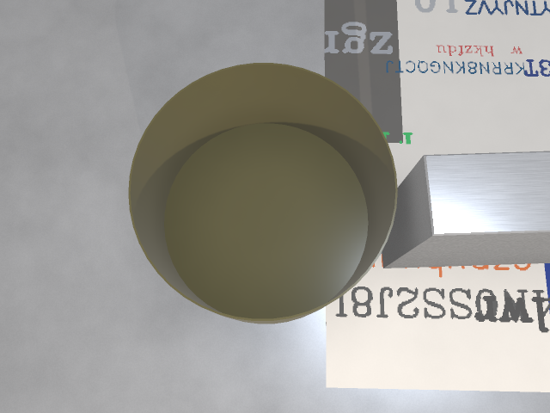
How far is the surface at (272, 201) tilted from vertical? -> 90°
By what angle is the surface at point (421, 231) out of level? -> 90°
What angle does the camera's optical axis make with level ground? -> 76°
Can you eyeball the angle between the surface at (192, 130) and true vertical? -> 1°
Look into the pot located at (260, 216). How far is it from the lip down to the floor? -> 8 cm
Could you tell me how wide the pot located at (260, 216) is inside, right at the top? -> 13 cm
